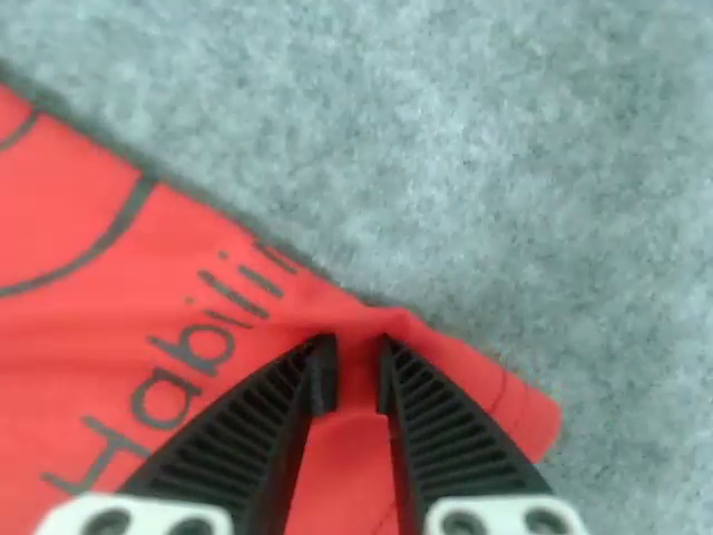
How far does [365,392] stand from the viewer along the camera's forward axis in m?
0.121

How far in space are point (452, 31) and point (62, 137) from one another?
0.282ft

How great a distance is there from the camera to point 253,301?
11.0 centimetres

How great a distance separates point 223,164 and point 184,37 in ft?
0.086

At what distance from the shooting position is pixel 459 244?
12.2 centimetres

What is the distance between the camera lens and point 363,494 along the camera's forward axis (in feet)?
0.401

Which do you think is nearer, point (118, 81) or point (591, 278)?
point (118, 81)

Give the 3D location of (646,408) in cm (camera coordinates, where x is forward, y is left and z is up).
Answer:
(13.8, -7.7, -3.8)

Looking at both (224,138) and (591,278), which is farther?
(591,278)

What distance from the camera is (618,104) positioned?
12.2 centimetres

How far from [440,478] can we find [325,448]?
44 millimetres

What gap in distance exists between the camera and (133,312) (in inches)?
4.21

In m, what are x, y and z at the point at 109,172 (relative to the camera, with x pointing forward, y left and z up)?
(0.104, 0.053, 0.020)

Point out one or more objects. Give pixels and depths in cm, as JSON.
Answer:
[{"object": "red shirt", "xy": [145, 334], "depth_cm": 10.9}]

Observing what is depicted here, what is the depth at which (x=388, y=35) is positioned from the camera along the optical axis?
0.111 m

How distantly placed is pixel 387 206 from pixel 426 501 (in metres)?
0.064

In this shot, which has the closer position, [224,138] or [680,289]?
[224,138]

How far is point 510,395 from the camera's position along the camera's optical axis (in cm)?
12.3
